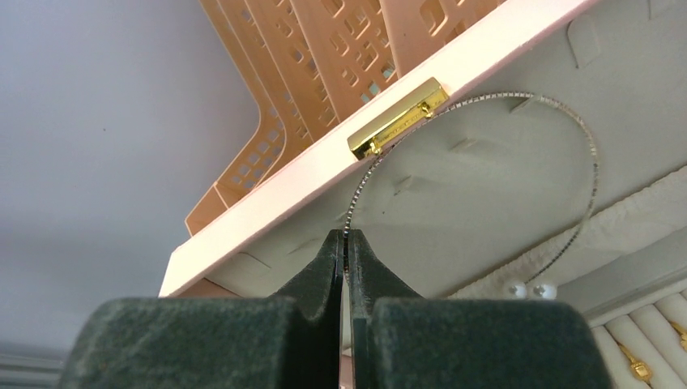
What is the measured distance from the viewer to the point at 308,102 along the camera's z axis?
1.020 ft

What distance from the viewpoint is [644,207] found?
0.168 meters

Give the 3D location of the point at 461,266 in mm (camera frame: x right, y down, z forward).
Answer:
(57, 34, 180)

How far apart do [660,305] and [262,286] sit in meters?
0.212

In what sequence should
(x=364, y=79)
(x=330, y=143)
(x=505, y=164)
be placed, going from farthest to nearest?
(x=364, y=79) > (x=505, y=164) > (x=330, y=143)

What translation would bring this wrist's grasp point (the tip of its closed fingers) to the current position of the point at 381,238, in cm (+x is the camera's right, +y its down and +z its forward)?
(1.5, 0.2, 0.4)

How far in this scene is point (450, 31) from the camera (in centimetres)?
14.9

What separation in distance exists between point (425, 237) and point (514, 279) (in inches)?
2.58

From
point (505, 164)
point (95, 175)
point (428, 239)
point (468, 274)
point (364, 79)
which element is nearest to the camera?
point (505, 164)

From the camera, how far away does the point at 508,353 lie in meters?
0.031

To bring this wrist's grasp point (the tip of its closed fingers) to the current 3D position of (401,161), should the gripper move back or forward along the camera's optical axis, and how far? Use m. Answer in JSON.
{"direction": "back", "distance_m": 0.020}

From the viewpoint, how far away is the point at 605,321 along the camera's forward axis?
0.642ft

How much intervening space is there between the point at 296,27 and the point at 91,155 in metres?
0.306

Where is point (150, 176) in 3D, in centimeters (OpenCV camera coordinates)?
(-26.2, -3.2, 45.7)

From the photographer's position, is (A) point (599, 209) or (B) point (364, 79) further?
(B) point (364, 79)

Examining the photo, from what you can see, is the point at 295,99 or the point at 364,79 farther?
the point at 295,99

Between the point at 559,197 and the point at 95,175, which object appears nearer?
the point at 559,197

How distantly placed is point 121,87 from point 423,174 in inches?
15.60

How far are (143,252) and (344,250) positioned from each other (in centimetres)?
50.2

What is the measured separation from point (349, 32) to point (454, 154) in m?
0.121

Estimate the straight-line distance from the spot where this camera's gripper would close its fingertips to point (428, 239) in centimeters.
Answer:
3.9

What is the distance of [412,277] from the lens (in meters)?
0.178

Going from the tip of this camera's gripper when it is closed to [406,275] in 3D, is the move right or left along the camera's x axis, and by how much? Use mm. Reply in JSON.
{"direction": "right", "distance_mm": 30}

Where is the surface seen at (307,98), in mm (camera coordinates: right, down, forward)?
(-38, -90, 309)

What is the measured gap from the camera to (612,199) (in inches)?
6.53

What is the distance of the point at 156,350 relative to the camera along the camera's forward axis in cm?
3.1

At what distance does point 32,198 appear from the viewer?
1.330ft
